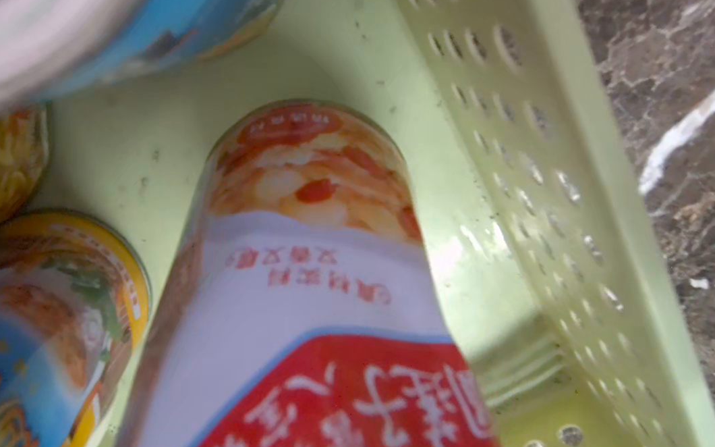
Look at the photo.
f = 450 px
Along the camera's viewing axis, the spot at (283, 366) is 0.06 meters out.
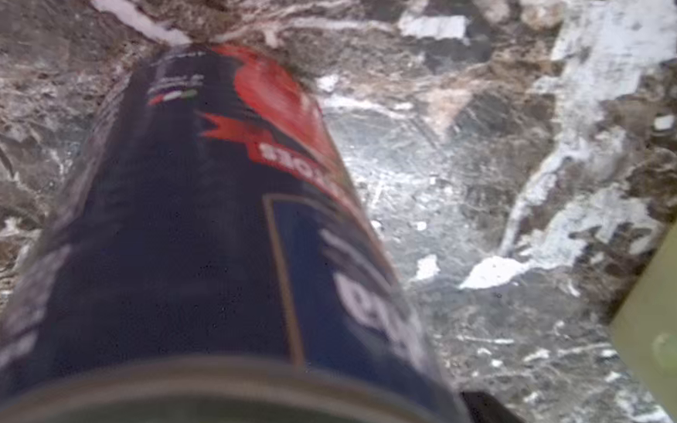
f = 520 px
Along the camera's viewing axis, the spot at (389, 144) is 0.16 meters out.
